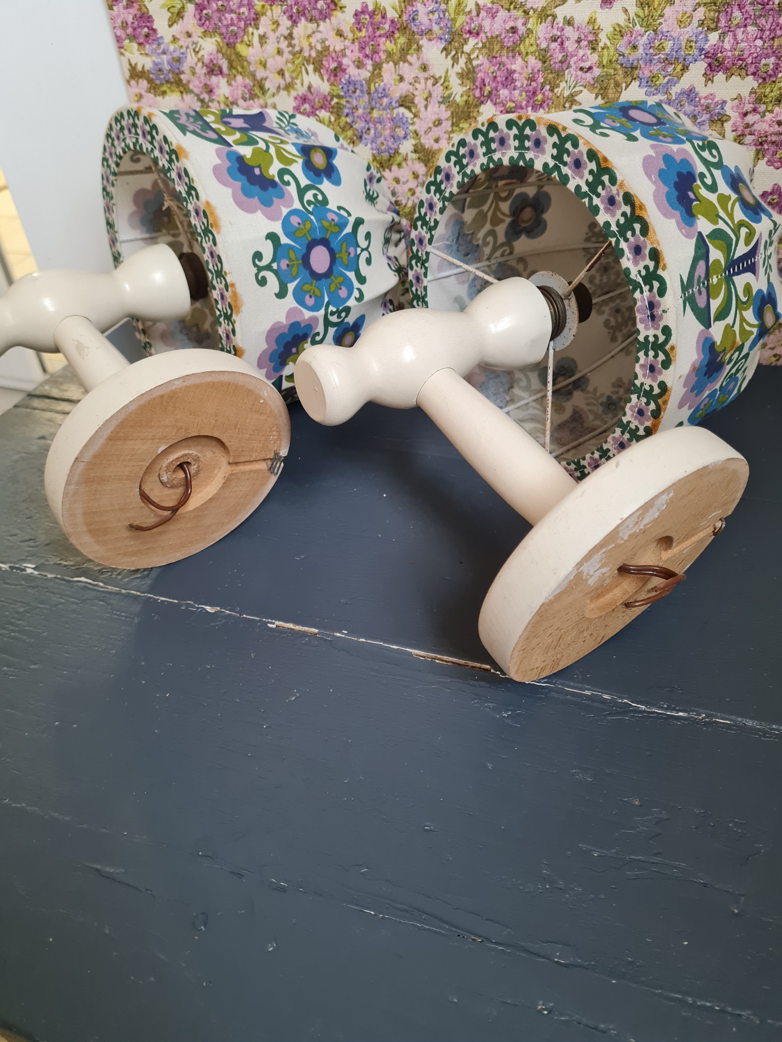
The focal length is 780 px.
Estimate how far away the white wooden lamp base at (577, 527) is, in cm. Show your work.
Edge pixels: (381, 316), (619, 630)
Real span ~ 19.3 cm
Span in the image = sqrt((619 - 381)**2 + (630 - 316)**2) = 394 px
Distance from the camera = focal length * real span / span in the image = 780 * 19.3 / 394 = 38.2 cm
